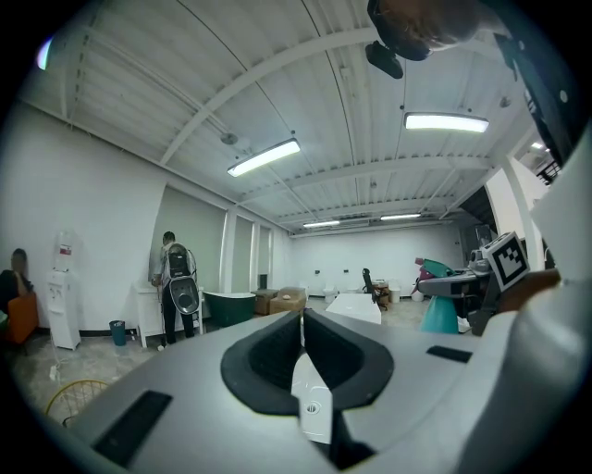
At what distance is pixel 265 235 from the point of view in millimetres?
4494

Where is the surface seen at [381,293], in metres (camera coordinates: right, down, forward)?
(2.173, 1.411, 3.180)

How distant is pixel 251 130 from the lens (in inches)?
58.68

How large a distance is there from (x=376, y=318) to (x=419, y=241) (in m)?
3.968

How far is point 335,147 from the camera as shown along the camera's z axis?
1.802 meters

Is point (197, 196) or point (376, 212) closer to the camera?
point (197, 196)

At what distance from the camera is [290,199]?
3415 millimetres

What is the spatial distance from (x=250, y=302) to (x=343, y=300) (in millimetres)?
1899

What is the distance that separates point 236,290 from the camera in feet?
10.352

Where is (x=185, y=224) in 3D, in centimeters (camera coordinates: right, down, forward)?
(-212.3, -27.0, 221.8)

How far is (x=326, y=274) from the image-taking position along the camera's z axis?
4.738m

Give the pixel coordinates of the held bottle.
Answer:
(432, 268)

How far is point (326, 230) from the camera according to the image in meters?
4.799

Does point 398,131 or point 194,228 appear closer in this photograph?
point 398,131

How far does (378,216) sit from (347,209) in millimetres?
1163

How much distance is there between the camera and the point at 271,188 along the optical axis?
9.238 ft

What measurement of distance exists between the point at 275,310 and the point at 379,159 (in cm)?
347.7

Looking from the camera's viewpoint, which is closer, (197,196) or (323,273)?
(197,196)
